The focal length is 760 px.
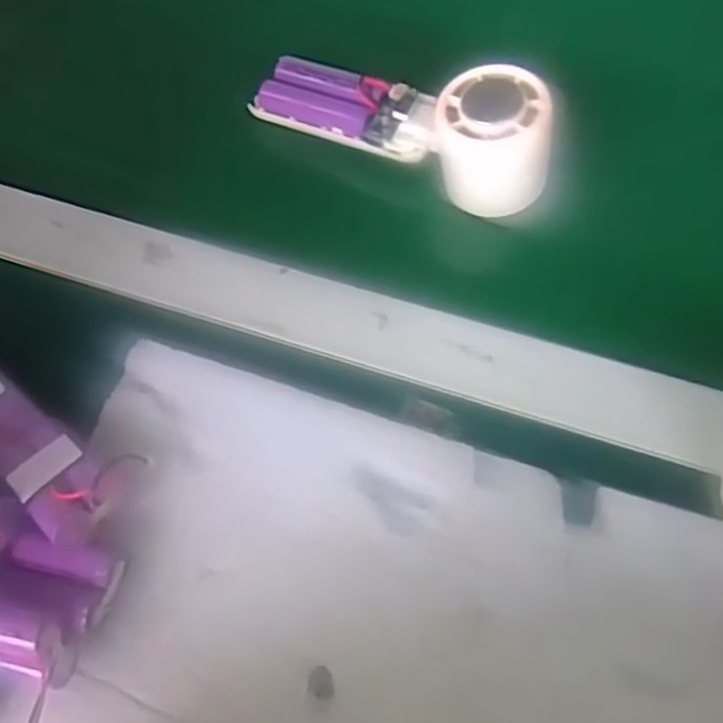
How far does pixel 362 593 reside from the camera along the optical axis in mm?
318

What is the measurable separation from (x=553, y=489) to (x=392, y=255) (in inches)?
7.22

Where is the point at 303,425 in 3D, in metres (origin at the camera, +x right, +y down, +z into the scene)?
(-0.027, 0.030, 0.346)

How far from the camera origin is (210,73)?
1.837ft

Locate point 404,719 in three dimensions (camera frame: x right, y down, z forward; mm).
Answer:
(17, 143, 302)

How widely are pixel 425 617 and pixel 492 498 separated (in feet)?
0.19

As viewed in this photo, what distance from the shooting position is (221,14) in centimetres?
58.1

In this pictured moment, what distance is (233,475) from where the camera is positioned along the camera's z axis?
13.21 inches

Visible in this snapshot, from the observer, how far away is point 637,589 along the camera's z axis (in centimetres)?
30.8

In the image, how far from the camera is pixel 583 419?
35.4 centimetres

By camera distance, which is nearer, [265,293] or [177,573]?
[177,573]

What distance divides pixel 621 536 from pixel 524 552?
4.1 cm

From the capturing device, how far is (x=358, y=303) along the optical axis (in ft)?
1.25

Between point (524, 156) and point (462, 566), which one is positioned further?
point (524, 156)

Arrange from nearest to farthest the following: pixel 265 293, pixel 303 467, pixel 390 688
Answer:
pixel 390 688
pixel 303 467
pixel 265 293

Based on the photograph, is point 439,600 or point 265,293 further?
point 265,293

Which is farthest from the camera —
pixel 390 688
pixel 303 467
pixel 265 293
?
pixel 265 293

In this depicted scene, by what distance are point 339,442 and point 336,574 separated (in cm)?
5.8

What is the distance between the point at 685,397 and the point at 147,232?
279 millimetres

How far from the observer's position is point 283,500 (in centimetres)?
33.2

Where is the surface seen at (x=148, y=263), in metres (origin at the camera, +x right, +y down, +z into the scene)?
(-0.112, -0.052, 0.396)

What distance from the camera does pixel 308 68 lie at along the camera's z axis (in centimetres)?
41.7

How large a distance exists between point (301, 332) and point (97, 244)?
0.12 m
